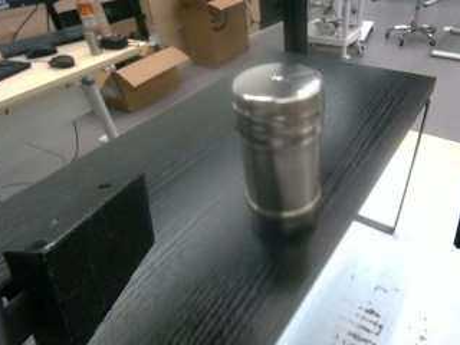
The distance from the camera to the canister comes out to 13.3 cm.
The width of the canister is 3.5 cm.
The true length of the canister, not its pixel size, is 7.7 cm.
